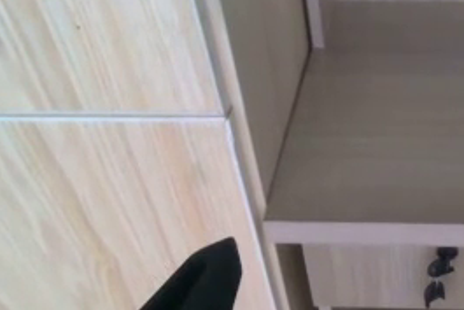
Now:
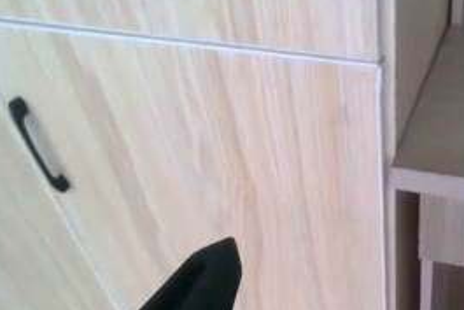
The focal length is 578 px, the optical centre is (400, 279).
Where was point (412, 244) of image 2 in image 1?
[304, 293]
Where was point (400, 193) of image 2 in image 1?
[280, 246]
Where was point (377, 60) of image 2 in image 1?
[223, 112]
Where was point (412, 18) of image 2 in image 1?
[259, 58]
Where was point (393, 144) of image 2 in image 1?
[261, 197]
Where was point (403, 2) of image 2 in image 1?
[243, 45]
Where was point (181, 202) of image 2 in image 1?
[34, 287]
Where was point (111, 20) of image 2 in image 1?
out of view
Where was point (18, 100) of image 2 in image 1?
out of view
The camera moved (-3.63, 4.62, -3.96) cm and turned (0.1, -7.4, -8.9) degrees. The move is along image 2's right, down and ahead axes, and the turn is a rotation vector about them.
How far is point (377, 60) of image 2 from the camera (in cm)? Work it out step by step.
Same point in image 1: (223, 112)
Lens distortion: small
Without the rotation = (223, 112) rotated by (-0.1, 7.4, 8.9) degrees = (328, 99)
Parallax in x = 328 - 377 = -49 px
Pixels from centre = 328 - 400 = -72 px
Depth = (focal length × move right - pixels from centre × move ahead) / parallax = (578 × (-3.63) - (-72) × (-3.96)) / (-49) = (-2098.14 - 285.12) / (-49) = -2383.26 / (-49) = 48.6 cm
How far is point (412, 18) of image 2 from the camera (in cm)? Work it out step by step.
Same point in image 1: (259, 58)
Lens distortion: small
Without the rotation = (259, 58) rotated by (-0.1, 7.4, 8.9) degrees = (371, 50)
Parallax in x = 371 - 412 = -41 px
Pixels from centre = 371 - 400 = -29 px
Depth = (focal length × move right - pixels from centre × move ahead) / parallax = (578 × (-3.63) - (-29) × (-3.96)) / (-41) = (-2098.14 - 114.84) / (-41) = -2212.98 / (-41) = 54.0 cm
